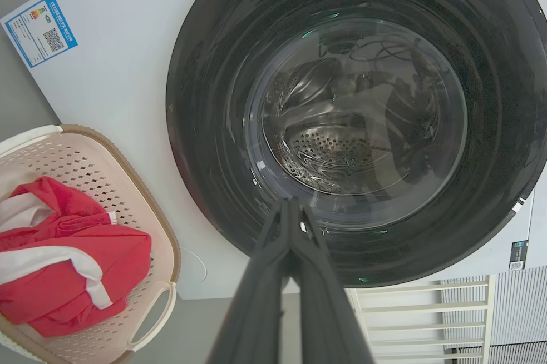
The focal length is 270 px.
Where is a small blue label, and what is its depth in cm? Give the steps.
Location: (39, 29)
Edges: (28, 8), (52, 56)
Size in pixels = sqrt((52 - 28)^2 + (56 - 8)^2) = 54 px
Real size ≈ 6.5 cm
Depth = focal length * real size / size in pixels = 270 * 6.5 / 54 = 32.5 cm
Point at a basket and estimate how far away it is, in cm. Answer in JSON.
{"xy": [67, 153], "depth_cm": 35.0}
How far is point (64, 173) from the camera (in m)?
0.37
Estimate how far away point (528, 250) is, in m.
0.40
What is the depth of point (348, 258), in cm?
40.2
